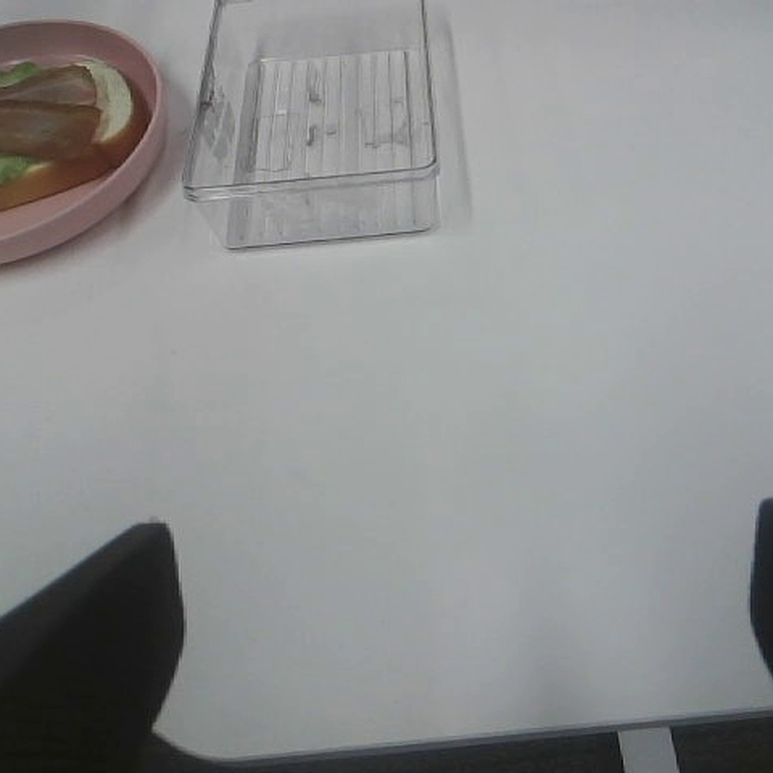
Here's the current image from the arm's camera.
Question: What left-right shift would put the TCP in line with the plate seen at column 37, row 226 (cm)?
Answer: 21.4 to the left

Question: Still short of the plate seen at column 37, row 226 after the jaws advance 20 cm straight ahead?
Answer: Yes

